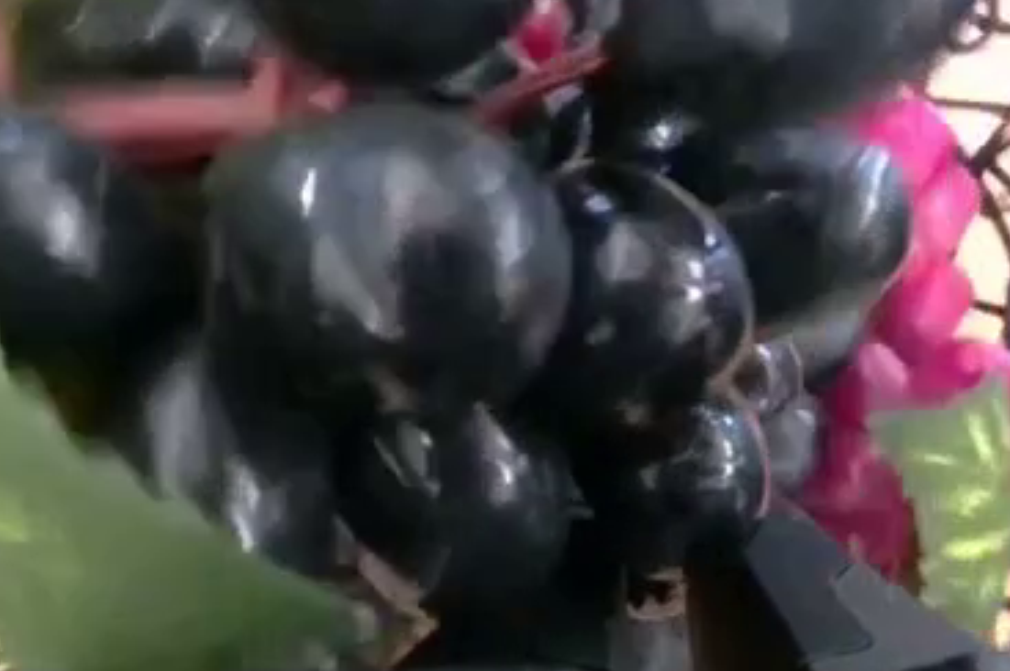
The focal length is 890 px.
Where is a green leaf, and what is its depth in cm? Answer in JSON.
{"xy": [945, 444], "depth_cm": 17.4}
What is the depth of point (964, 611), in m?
0.17
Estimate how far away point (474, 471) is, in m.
0.07
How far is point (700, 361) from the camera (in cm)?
7.8
